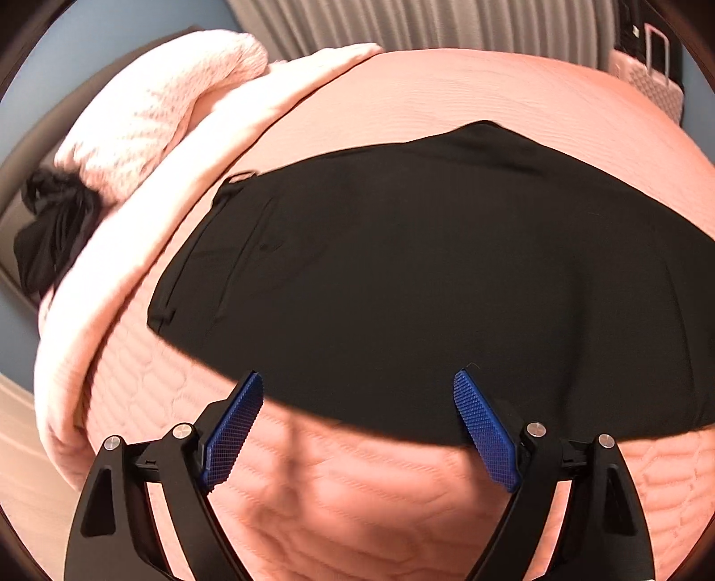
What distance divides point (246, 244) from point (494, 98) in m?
0.381

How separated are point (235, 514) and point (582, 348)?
196mm

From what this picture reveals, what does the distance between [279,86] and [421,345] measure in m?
0.628

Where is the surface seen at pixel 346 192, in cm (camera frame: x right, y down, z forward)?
(-1.0, -8.5, 20.6)

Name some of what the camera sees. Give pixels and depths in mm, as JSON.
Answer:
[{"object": "pink quilted bed", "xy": [492, 90], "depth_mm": 304}]

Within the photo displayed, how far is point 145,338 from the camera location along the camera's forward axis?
18.8 centimetres

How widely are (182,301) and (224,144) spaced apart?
0.843 feet

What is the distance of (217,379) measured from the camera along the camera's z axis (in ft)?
0.490

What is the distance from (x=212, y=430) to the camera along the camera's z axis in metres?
0.068

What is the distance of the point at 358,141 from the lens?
0.264 meters

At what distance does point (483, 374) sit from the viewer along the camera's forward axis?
0.374ft

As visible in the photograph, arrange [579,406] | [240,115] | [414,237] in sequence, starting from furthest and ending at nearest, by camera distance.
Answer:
[240,115], [414,237], [579,406]

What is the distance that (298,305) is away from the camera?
0.525ft

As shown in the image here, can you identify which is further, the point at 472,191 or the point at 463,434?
the point at 472,191

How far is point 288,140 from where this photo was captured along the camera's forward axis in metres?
0.318

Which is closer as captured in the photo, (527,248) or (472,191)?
(527,248)

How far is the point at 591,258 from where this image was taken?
0.125m

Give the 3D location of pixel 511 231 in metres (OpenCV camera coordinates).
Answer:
(0.094, -0.043, 0.150)
